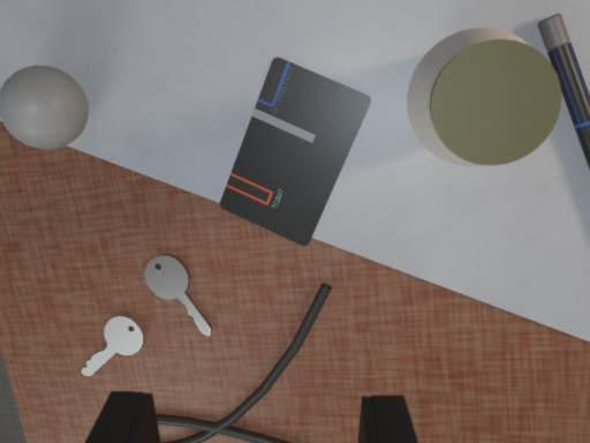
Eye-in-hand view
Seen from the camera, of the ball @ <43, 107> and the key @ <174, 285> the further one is the key.
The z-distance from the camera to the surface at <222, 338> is 31.7 centimeters.
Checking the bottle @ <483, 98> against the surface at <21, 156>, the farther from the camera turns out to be the surface at <21, 156>.
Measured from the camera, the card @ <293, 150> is 27.7 centimeters away.
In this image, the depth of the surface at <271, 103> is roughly 27.3 centimeters.
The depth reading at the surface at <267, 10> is 26.3 centimeters.
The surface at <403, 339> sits 29.3 centimeters from the camera.
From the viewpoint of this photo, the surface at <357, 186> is 27.5 centimeters away.
